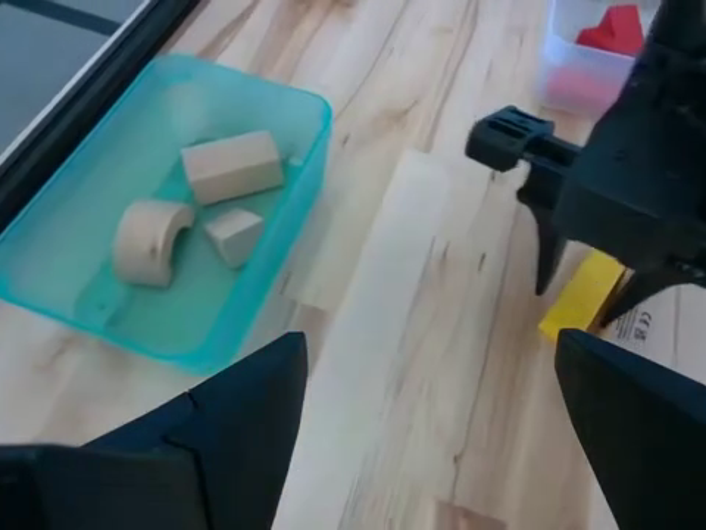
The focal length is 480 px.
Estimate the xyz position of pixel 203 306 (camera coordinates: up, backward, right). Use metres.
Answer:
(-0.027, -0.313, -0.095)

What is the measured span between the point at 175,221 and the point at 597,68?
1.071ft

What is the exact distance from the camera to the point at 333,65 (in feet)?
1.37

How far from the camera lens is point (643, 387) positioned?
72 millimetres

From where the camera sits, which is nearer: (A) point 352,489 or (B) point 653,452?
(B) point 653,452

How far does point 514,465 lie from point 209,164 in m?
0.27

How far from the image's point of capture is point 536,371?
0.29 m

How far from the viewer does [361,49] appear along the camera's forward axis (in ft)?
1.41

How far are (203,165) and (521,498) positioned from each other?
0.29 metres

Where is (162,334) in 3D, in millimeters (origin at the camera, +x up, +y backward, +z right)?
(-44, -304, -118)

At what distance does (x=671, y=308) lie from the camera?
12.45 inches

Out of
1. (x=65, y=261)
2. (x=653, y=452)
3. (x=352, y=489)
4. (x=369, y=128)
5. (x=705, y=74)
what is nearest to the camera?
(x=653, y=452)

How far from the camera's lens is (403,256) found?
0.33 meters

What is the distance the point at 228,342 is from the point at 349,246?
107 millimetres

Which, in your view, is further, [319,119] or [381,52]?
[381,52]

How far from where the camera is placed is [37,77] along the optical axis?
62.34 inches

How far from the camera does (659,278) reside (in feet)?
0.79
